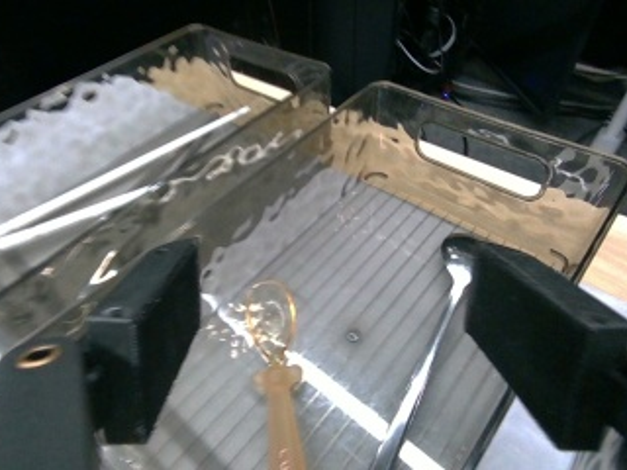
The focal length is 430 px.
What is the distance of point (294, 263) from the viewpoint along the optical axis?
0.277m

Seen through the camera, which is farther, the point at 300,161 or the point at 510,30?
the point at 510,30

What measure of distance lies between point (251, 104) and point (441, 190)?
18.6cm

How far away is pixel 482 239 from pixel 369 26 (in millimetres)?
1129

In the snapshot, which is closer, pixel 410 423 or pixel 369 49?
pixel 410 423

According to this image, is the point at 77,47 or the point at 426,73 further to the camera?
the point at 426,73

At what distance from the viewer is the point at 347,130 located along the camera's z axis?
0.280 meters

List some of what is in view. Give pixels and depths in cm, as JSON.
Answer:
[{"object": "amber translucent plastic spoon", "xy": [275, 376], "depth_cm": 21.7}, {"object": "long silver metal utensil", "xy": [424, 373], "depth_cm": 22.5}]

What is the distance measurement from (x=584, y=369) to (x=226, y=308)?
0.209 m

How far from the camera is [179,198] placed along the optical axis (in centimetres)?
23.4

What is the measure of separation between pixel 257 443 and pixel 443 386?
97 millimetres

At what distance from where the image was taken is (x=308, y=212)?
0.943 ft

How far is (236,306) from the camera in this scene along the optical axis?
0.838 ft

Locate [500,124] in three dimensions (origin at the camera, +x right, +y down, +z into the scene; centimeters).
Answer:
(10.5, -6.2, 24.5)

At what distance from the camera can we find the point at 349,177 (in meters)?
0.313

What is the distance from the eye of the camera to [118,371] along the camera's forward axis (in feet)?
0.227

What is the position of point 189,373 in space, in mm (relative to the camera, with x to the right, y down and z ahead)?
(-68, 76, 229)

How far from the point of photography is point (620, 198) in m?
0.208
